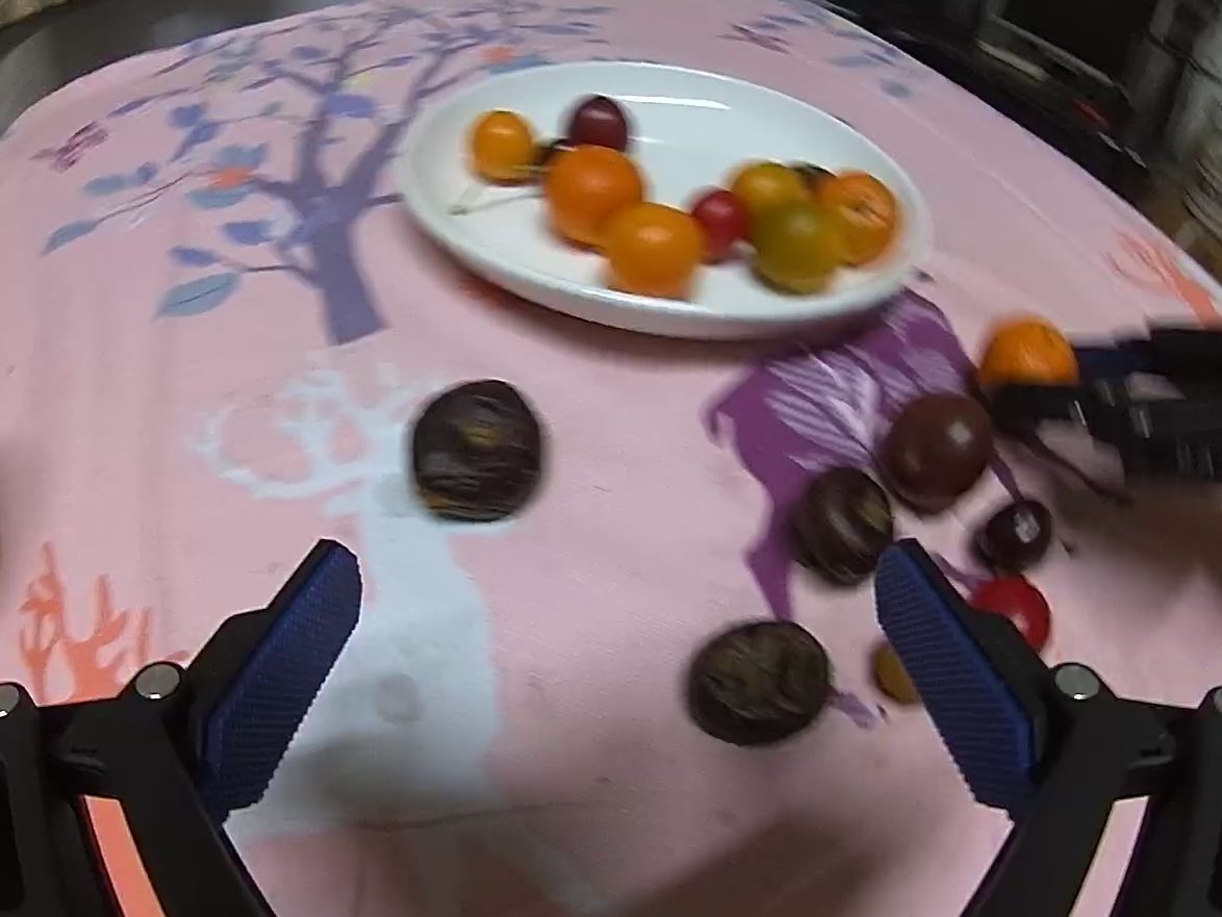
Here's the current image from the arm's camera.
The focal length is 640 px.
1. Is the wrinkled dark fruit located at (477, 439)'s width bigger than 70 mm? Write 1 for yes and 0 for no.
0
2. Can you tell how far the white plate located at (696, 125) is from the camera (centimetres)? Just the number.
37
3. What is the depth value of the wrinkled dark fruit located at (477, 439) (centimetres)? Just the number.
19
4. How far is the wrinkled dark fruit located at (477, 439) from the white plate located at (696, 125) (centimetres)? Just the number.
27
